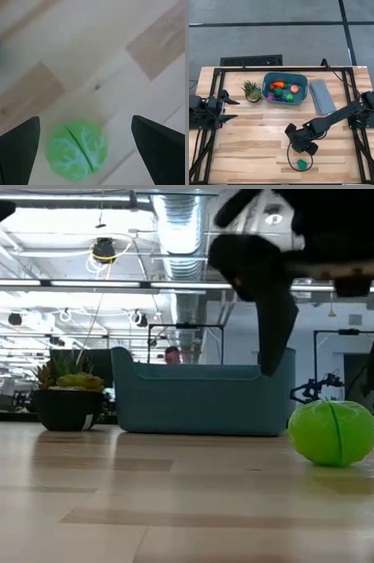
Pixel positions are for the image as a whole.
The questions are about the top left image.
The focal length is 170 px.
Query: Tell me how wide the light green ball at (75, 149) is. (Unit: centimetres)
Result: ~4.8 centimetres
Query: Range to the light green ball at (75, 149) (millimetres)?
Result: ~122 millimetres
